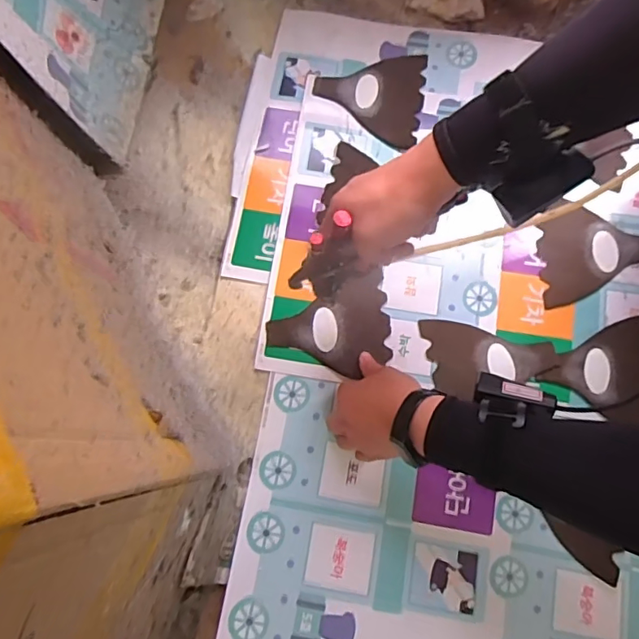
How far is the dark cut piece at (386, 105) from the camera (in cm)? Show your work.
Opposite edges: (312, 94), (423, 94)
Real size ≈ 13.7 cm
Apparent size = 423 - 312 = 111 px
Focal length ≈ 520 px
Depth = focal length · real size / apparent size = 520 · 13.7 / 111 = 64.2 cm
